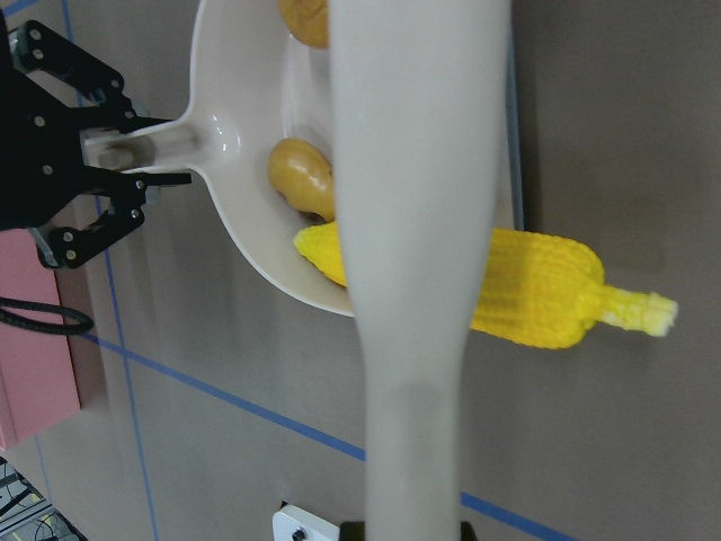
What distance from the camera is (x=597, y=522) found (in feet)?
0.935

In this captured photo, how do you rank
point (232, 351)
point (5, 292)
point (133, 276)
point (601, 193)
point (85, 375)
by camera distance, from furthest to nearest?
point (85, 375) → point (5, 292) → point (133, 276) → point (232, 351) → point (601, 193)

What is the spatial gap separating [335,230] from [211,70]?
12.5cm

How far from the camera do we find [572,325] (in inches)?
7.09

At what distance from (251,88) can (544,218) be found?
0.651 feet

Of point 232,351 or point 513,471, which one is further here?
point 232,351

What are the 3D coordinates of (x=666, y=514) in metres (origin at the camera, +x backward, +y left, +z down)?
(-0.260, -0.153, 0.123)

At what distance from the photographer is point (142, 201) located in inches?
12.31

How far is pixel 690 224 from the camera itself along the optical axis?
0.224 metres

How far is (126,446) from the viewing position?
2.215 ft

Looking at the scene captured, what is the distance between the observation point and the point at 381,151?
0.399 ft

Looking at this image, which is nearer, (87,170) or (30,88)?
(30,88)

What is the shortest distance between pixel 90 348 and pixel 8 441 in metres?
0.154

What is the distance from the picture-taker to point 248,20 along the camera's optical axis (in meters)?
0.308

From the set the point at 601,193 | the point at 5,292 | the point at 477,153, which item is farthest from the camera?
the point at 5,292

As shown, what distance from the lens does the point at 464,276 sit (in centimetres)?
12.4

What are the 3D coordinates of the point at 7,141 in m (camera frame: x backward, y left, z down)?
(-0.248, 0.170, -0.061)

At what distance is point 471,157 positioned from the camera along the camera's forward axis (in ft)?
0.395

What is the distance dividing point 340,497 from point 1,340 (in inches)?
19.61

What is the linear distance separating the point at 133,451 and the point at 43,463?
0.412 metres

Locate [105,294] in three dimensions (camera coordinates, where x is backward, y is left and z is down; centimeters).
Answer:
(-60.9, 30.0, 3.0)

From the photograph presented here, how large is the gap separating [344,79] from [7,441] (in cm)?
74.6

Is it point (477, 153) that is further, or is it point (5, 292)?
point (5, 292)
